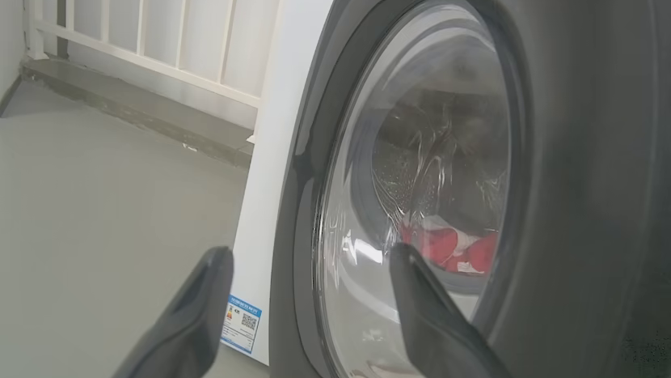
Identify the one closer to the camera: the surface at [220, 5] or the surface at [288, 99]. the surface at [288, 99]
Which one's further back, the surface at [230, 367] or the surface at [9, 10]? the surface at [9, 10]
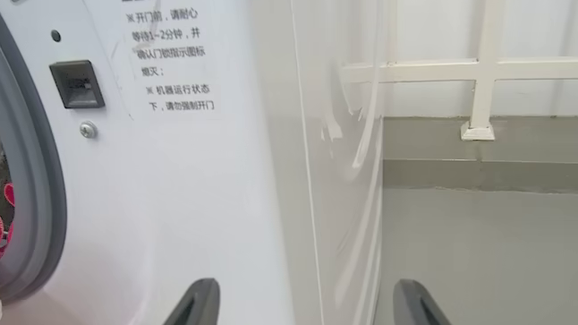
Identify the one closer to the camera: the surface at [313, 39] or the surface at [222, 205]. the surface at [222, 205]
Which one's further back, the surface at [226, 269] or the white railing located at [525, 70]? the white railing located at [525, 70]
